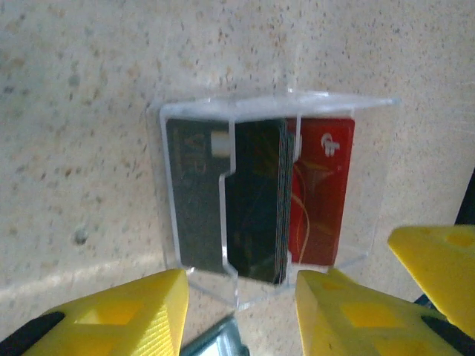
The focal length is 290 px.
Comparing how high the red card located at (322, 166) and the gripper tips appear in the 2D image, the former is higher.
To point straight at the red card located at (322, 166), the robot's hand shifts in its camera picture up.
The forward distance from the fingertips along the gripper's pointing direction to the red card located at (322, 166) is 2.7 in.
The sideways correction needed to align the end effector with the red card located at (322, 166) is 1.6 in right.
